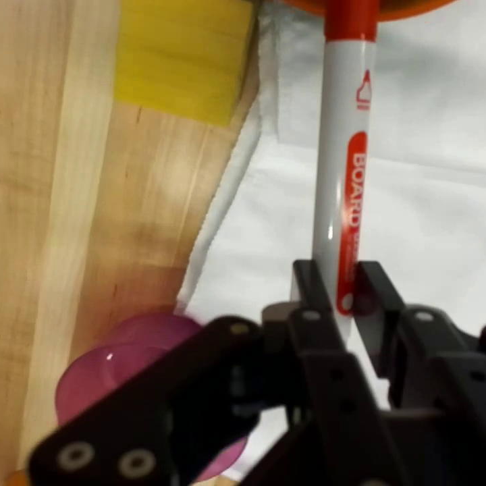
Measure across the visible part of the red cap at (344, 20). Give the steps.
Actual span ~ 1.5 cm
Edges: (325, 20), (377, 20)
Span in the image = 377 - 325 = 52 px
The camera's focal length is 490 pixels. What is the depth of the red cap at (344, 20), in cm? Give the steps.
Depth = focal length * actual span / span in the image = 490 * 1.5 / 52 = 14.1 cm
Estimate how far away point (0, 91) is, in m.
0.265
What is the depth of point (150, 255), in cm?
30.2
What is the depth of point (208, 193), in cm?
27.9
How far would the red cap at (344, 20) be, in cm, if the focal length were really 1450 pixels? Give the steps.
Depth = focal length * actual span / span in the image = 1450 * 1.5 / 52 = 41.8 cm
